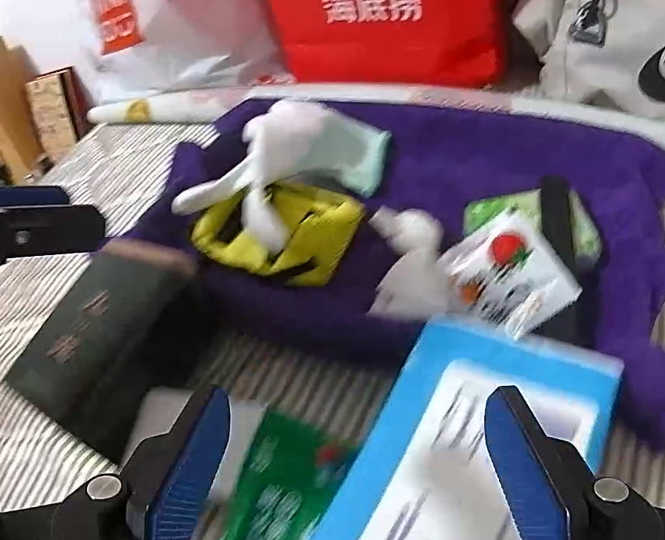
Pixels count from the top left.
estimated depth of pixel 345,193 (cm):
35
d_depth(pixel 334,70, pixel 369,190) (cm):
13
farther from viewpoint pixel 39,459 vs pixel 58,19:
pixel 58,19
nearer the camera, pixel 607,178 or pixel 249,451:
pixel 249,451
